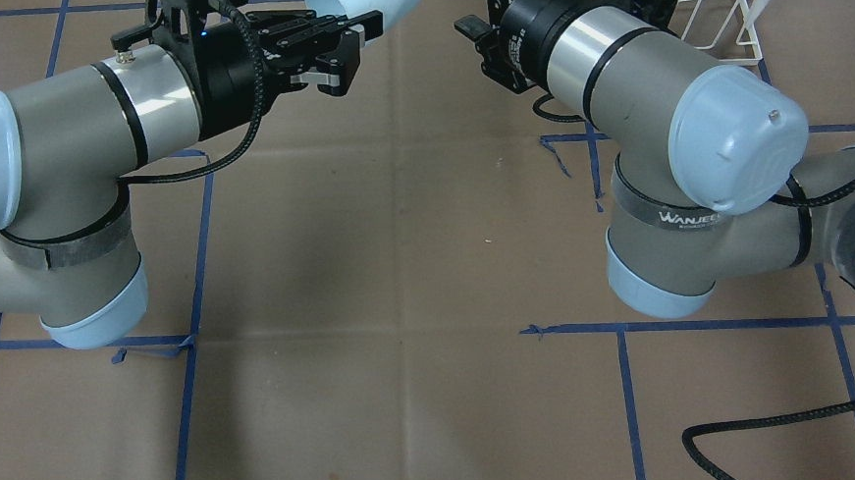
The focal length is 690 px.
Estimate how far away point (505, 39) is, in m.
0.511
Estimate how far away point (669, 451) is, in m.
0.720
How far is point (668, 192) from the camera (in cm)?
41.5
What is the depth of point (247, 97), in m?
0.478
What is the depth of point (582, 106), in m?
0.453
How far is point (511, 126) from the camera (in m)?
0.890
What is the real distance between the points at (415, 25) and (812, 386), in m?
0.640
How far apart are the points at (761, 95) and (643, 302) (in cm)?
17.8
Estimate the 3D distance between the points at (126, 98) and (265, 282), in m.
0.436
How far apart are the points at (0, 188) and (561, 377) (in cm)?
59.9
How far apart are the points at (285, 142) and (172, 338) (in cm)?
27.6
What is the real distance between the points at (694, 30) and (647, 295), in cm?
57.3
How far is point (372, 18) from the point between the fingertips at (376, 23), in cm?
1.5
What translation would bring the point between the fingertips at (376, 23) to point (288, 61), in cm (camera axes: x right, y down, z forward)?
-6.4, 4.4, -8.1
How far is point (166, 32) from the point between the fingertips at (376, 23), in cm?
18.9
